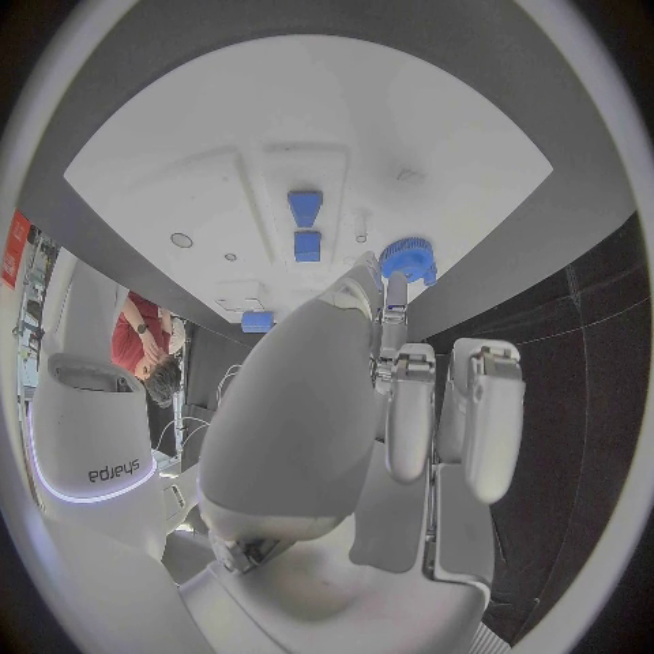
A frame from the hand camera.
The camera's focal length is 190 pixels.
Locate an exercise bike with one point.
I can't see the exercise bike here.
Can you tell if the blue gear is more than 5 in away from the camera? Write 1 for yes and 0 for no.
1
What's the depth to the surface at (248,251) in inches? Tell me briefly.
7 in from the camera.
